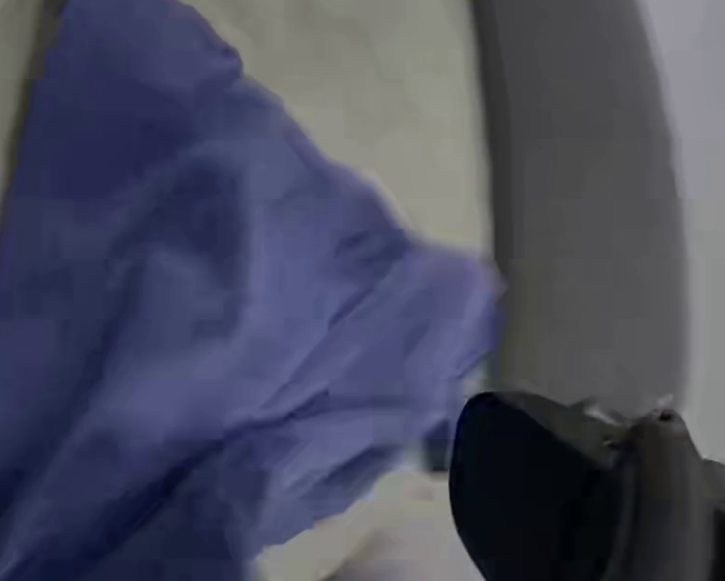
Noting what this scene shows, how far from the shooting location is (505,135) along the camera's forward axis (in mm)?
1291

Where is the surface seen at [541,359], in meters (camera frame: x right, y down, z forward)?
(0.401, 0.165, 1.187)

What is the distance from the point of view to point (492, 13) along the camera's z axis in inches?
53.05

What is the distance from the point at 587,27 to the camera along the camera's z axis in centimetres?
127.0

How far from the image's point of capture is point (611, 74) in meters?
1.236

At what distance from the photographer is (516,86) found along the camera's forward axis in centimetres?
130.1

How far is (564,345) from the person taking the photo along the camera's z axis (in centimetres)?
118.0

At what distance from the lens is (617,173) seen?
3.953 ft

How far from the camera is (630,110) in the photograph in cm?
121.3

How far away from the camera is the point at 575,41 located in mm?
1274

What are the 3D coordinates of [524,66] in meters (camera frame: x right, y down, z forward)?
(0.453, -0.537, 1.304)
